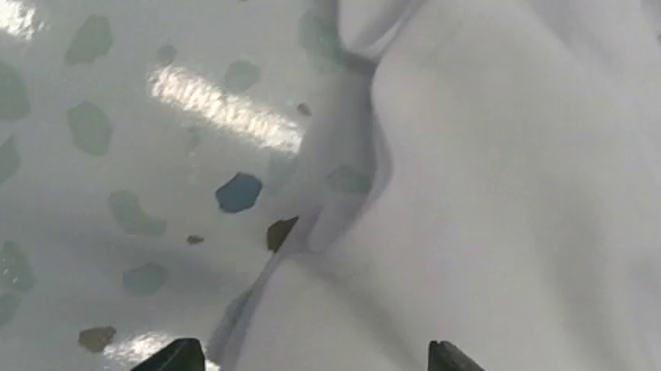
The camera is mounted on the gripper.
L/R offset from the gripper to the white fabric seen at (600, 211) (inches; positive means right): 3.9
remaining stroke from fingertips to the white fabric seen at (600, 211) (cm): 7.5
